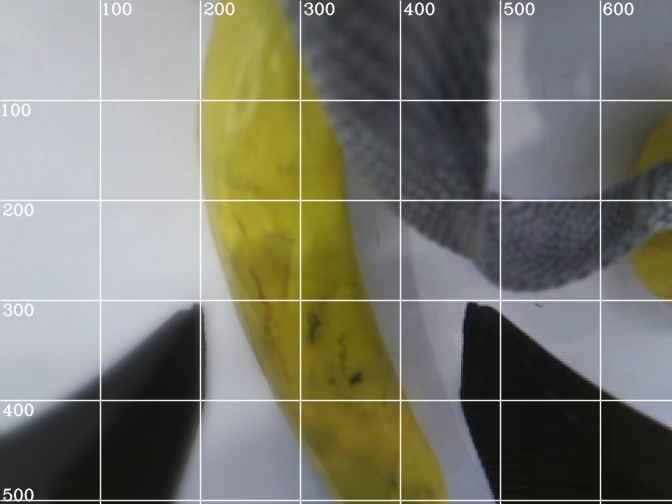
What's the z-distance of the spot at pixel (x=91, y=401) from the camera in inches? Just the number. 3.1
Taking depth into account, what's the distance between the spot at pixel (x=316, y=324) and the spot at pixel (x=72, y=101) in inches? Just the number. 3.6
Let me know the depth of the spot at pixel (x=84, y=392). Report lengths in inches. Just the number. 3.2
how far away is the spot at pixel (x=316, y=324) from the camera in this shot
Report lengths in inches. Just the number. 5.0
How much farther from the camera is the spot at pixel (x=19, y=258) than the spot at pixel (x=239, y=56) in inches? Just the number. 1.5
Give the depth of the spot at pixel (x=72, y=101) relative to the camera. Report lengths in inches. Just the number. 5.6
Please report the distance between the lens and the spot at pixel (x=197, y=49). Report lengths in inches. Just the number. 5.8
